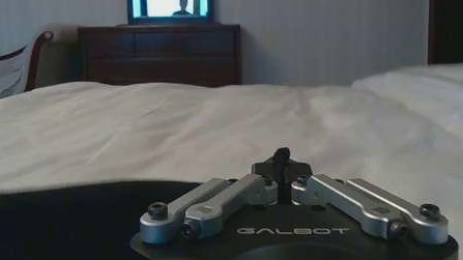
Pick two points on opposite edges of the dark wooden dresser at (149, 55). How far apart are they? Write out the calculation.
Physical size ≈ 111.0 cm
Edge pixels: (83, 55), (239, 55)
Size in pixels = 239 - 83 = 156 px
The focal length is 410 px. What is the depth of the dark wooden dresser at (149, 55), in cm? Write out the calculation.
Depth = focal length · physical size / size in pixels = 410 · 111.0 / 156 = 291.7 cm
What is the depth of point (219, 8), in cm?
335.7
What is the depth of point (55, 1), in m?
3.317
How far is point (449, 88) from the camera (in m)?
0.862
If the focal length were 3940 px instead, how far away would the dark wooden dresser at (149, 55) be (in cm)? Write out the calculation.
Depth = focal length · physical size / size in pixels = 3940 · 111.0 / 156 = 2803.5 cm
